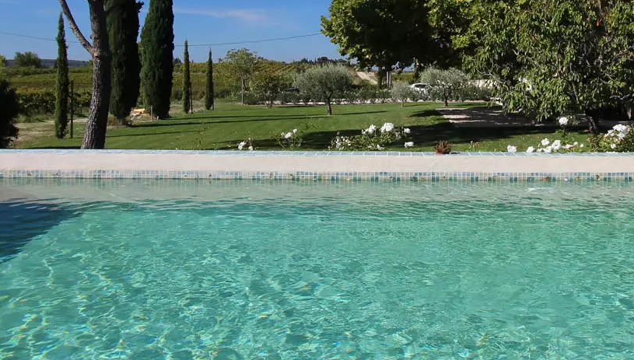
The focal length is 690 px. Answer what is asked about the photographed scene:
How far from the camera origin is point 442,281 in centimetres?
743

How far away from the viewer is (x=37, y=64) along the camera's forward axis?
6003 centimetres

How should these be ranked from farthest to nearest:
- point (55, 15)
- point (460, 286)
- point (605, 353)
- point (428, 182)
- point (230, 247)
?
point (55, 15), point (428, 182), point (230, 247), point (460, 286), point (605, 353)

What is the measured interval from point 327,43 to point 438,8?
6.32m

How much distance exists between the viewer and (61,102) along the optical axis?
2464cm

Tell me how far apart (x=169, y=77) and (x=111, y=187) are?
2138 centimetres

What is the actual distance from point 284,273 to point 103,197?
589cm

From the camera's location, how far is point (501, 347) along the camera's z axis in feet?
18.4

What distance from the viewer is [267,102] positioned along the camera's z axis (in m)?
40.2

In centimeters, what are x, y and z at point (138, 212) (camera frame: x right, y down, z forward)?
(-269, 46, 1149)

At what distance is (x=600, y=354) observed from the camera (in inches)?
212

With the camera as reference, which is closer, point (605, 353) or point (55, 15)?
point (605, 353)

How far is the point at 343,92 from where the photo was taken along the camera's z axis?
3732 centimetres

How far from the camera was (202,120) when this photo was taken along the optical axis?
98.6ft

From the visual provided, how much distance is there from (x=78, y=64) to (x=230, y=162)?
215 feet

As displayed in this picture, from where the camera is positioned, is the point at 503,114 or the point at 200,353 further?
the point at 503,114

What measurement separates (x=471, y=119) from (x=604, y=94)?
818cm

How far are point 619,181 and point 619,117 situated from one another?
1102 centimetres

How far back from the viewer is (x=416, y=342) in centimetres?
585

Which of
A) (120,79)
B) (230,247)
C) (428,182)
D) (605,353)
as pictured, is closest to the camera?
(605,353)

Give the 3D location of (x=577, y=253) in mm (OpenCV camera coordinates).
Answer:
(3182, 903, 8233)

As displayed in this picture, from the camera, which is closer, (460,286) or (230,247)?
(460,286)

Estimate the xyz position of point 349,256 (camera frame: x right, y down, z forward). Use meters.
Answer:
(0.44, 0.90, 8.61)
